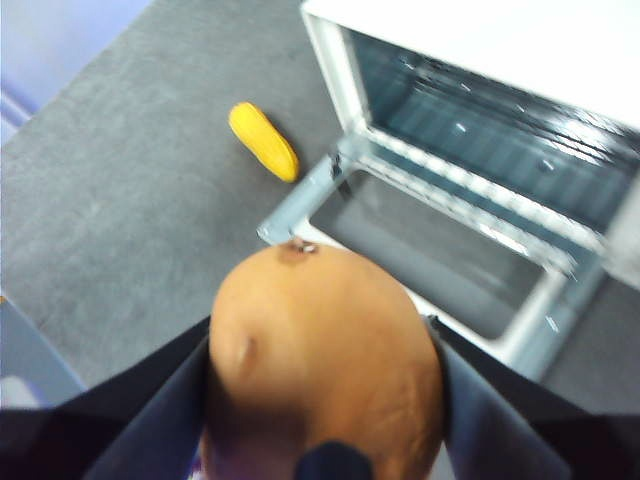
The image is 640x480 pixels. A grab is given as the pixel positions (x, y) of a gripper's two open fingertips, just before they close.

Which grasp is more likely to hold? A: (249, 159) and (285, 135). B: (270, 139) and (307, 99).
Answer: A

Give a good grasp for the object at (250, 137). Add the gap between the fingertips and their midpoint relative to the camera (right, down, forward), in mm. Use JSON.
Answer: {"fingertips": [[247, 162], [288, 134]], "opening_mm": 62, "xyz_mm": [-75, -113, 564]}

